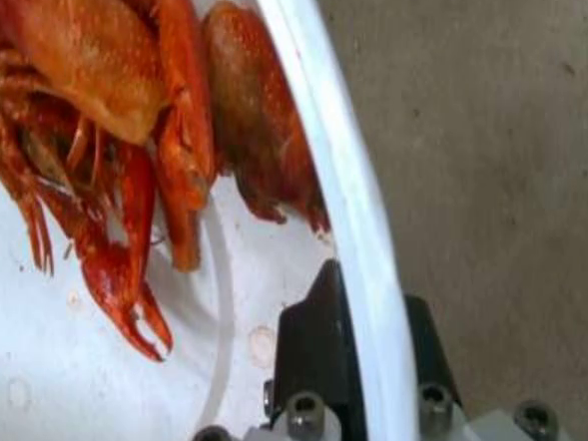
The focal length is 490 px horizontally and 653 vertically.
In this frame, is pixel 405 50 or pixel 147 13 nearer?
pixel 147 13

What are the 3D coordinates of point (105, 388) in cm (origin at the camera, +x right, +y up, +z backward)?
(-7.9, -5.3, -20.3)

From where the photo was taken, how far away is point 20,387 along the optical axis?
0.210 m

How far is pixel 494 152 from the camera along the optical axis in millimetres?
697

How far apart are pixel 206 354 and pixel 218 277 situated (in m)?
0.025

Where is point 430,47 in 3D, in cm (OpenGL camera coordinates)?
(20.8, 19.6, -74.0)

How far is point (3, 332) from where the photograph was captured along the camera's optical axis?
0.209 meters

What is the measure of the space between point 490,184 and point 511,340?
17.8 cm

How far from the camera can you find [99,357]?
7.97 inches

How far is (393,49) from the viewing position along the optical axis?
761 mm

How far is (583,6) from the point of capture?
651 millimetres

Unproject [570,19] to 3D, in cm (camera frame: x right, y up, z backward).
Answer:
(37.6, 20.4, -65.8)

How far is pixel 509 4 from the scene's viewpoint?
685 mm

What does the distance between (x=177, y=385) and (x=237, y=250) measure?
0.052 meters

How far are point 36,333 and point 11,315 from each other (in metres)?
0.013

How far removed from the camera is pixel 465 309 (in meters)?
0.708

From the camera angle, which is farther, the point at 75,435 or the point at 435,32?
the point at 435,32

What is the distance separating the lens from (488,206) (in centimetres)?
70.9

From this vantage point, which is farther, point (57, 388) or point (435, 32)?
point (435, 32)

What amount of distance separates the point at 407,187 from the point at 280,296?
0.600 meters

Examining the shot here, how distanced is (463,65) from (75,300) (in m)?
0.651
